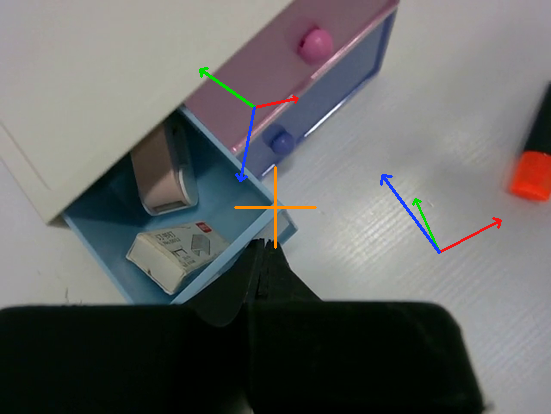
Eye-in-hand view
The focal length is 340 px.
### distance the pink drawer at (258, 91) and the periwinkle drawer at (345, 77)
10.4 centimetres.

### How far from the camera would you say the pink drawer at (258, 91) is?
18.4 centimetres.

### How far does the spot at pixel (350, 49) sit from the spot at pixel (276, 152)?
8.9 centimetres.

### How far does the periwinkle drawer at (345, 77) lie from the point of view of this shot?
26.0 centimetres.

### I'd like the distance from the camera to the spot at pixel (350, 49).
22.3 centimetres.

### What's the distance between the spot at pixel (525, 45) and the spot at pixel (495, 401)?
28.6 centimetres.

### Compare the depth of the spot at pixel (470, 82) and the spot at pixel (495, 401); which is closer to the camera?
The spot at pixel (495, 401).

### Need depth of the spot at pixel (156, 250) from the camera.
15.4 centimetres.

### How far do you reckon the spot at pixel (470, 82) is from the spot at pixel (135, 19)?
26.6 centimetres.

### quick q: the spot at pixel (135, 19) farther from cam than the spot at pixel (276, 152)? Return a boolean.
False

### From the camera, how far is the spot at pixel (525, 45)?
28.4 centimetres.

